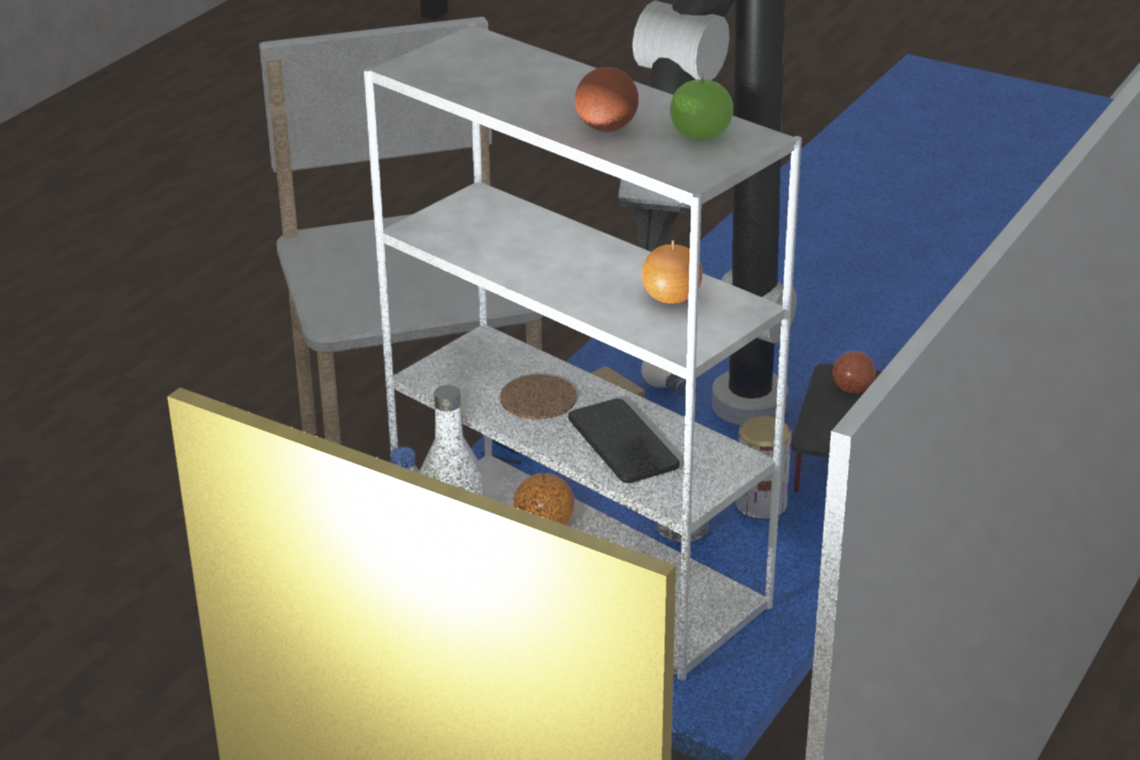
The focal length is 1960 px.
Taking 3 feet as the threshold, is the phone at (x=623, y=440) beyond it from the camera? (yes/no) Yes
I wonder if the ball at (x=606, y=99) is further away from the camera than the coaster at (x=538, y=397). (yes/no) No
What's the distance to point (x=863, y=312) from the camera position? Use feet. 9.7
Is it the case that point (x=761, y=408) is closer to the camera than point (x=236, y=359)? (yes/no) Yes
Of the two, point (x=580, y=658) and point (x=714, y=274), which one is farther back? point (x=714, y=274)
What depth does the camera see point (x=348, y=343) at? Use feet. 11.3
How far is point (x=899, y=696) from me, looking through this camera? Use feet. 7.5
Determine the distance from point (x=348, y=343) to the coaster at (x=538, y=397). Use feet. 3.7
